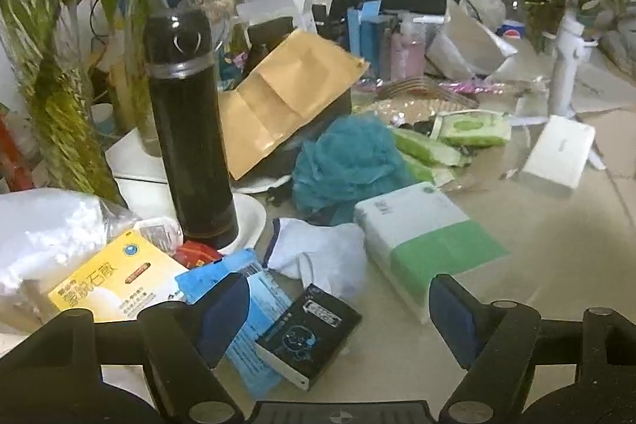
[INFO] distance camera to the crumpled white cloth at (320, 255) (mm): 373
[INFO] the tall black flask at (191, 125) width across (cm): 6.0
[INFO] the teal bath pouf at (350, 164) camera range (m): 0.438
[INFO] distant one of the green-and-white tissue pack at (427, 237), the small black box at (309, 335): green-and-white tissue pack
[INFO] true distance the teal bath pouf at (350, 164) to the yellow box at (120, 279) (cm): 24.7
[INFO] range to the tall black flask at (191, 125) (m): 0.378
